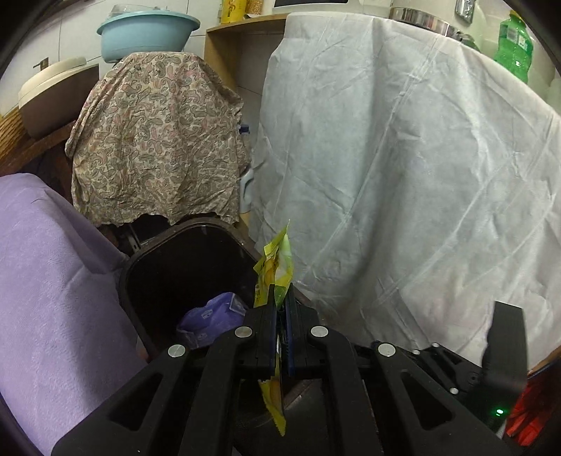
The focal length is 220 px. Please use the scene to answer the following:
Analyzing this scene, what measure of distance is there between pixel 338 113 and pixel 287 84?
0.13 meters

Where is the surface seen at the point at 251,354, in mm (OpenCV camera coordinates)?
(-11, 43, 68)

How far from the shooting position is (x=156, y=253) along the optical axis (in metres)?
0.30

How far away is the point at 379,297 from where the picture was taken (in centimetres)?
30.4

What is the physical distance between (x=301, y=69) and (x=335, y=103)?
0.335ft

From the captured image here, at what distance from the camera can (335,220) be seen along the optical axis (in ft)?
1.29

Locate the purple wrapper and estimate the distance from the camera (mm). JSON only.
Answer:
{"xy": [210, 315], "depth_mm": 408}

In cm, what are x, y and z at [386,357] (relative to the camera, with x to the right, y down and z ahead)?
(3.6, 4.1, 5.8)

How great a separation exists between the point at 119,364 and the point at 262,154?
492 mm

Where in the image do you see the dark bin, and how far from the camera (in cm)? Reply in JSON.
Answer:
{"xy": [189, 260], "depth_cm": 36.2}

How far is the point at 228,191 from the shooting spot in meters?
0.76

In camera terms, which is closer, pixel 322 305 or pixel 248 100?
pixel 322 305

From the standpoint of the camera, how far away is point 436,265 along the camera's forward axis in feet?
0.72

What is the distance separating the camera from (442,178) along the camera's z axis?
19.3cm

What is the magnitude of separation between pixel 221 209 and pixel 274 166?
0.41 meters

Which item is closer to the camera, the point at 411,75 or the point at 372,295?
the point at 411,75

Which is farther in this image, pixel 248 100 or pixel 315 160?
pixel 248 100

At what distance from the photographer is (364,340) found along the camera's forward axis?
0.36 metres

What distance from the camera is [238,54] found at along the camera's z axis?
0.74 meters
